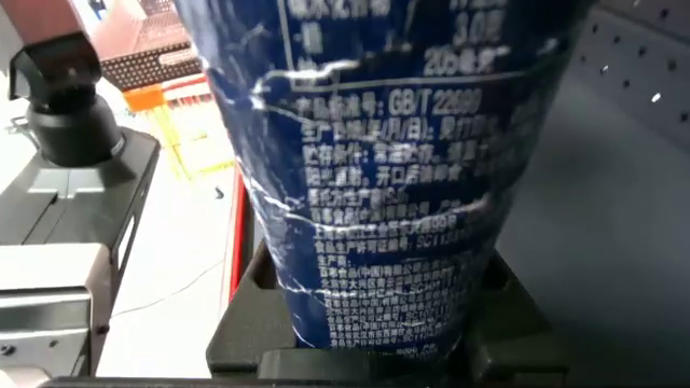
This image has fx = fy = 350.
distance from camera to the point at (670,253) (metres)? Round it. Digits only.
0.20
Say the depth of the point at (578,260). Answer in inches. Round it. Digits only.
8
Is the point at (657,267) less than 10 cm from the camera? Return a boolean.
false
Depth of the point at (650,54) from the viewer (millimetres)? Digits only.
260
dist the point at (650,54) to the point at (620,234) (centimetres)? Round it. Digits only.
15
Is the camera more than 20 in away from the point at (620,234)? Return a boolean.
false
